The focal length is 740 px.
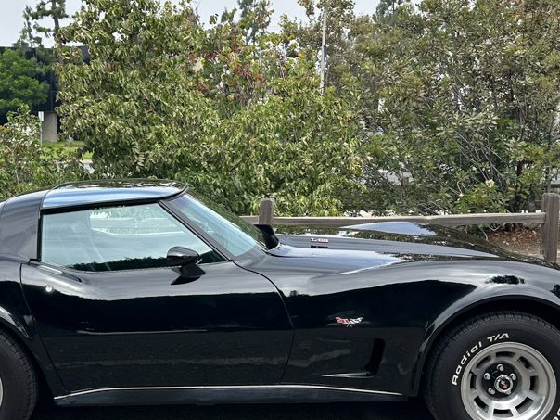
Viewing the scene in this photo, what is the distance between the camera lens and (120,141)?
7.94m

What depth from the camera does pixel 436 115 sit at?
1054 centimetres

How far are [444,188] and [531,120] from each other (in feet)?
5.10

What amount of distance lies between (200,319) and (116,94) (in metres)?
5.18

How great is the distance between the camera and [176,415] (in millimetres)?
4087

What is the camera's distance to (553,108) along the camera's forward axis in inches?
415

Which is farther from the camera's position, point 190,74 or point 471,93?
point 471,93

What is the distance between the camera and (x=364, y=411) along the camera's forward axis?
4235 millimetres

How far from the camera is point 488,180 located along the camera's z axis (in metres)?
10.6

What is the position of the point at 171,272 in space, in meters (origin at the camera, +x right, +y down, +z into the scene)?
(-0.54, 0.31, 3.63)

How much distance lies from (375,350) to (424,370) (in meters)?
0.26

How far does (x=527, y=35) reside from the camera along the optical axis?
10625 millimetres

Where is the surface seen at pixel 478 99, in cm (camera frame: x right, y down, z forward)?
(275, -155, 1066)

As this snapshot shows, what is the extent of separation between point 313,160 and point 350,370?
5191 mm

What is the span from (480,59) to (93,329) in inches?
325

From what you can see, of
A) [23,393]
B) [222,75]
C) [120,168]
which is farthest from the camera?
[222,75]

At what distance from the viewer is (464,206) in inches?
400

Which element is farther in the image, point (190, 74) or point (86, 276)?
point (190, 74)

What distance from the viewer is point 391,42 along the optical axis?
11406 millimetres

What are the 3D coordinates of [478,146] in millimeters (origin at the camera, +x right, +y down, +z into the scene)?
(2762, -907, 10710)

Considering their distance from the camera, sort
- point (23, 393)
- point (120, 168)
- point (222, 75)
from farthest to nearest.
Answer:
point (222, 75)
point (120, 168)
point (23, 393)

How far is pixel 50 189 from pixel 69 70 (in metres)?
4.32
